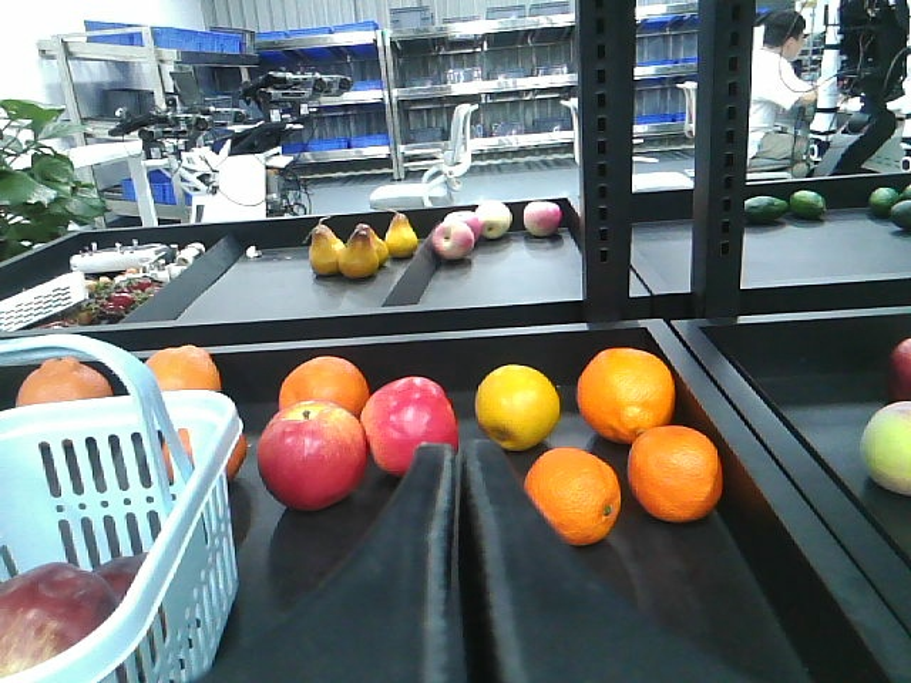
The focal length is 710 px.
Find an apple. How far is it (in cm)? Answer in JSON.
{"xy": [311, 451], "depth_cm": 58.4}
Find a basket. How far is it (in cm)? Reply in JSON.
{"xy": [90, 498], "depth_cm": 51.9}
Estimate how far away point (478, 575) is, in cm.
9.0
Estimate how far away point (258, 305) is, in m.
1.258
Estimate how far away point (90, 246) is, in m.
1.608
